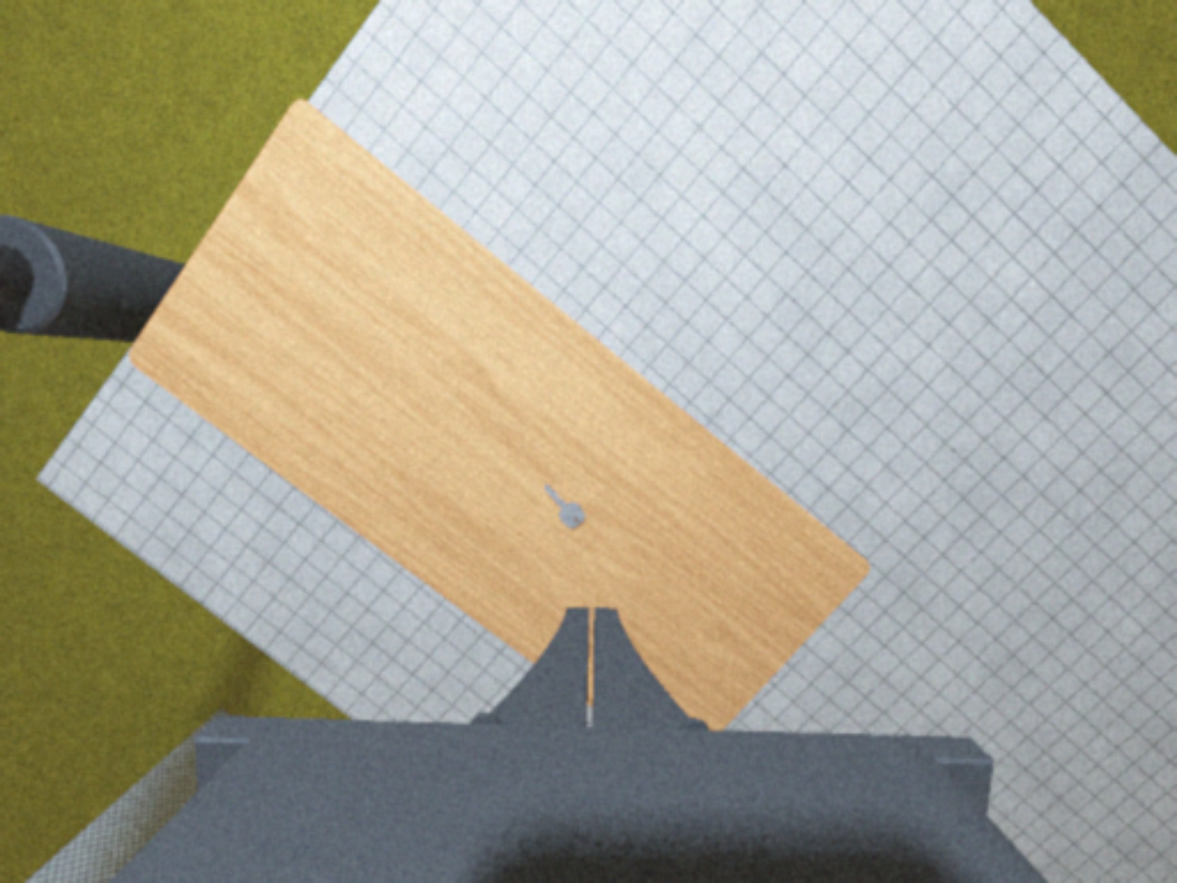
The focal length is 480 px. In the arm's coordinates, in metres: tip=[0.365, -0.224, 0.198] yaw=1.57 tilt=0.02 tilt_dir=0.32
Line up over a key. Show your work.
Key: at (566, 509)
Going straight down, the gripper lands at: (592, 458)
Offset right in the picture ≈ -0.021 m
Offset up in the picture ≈ -0.044 m
Picture right, in the arm's axes = (cos(yaw), sin(yaw)) = (cos(1.57), sin(1.57)) = (0.001, 1.000)
Picture up, in the arm's axes = (-sin(yaw), cos(yaw)) = (-1.000, 0.001)
Move = offset right · picture right + offset up · picture up = -0.021 · (0.001, 1.000) + (-0.044) · (-1.000, 0.001) = (0.044, -0.021) m
Goal = tip + move = (0.365, -0.224) + (0.044, -0.021) = (0.409, -0.245) m
Length of the move = √(0.044² + (-0.021)²) = 0.049 m
Already lined up (within 0.02 m)? 0.049 ≥ 0.02, so no
